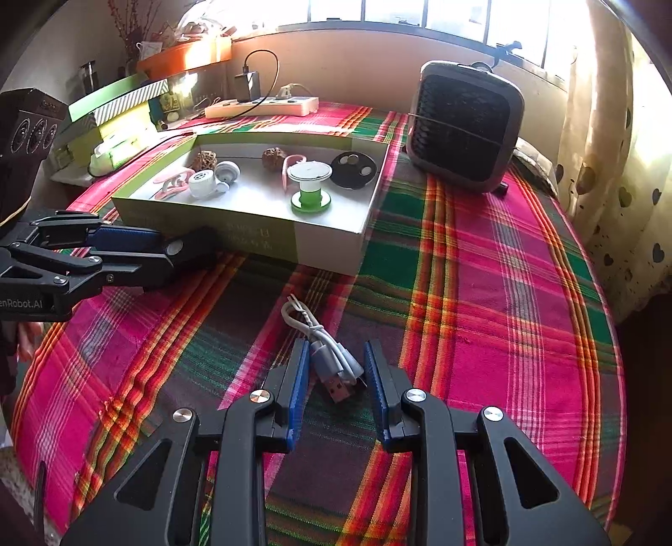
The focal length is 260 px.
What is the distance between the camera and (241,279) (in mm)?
159

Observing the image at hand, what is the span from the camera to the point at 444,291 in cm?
15.6

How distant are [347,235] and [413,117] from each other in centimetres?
18.8

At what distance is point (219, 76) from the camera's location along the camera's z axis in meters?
0.496

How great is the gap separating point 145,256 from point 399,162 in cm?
27.0

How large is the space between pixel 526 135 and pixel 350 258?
0.579 meters

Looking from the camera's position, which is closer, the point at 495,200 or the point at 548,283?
the point at 548,283

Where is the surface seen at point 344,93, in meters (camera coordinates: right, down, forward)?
(0.024, -0.453, 0.500)

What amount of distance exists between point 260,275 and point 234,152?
0.652 ft

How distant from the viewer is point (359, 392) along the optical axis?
0.384 ft

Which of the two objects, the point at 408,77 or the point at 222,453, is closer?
the point at 222,453

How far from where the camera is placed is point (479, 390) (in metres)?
0.115

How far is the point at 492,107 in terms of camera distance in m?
0.164

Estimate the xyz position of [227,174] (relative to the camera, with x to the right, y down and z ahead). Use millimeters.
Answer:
(-102, -103, 218)

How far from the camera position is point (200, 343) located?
130 millimetres

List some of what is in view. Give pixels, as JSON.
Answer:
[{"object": "coiled white cable", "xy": [322, 348]}]

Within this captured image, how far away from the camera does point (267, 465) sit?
0.303 ft

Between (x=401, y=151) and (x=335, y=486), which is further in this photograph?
(x=401, y=151)
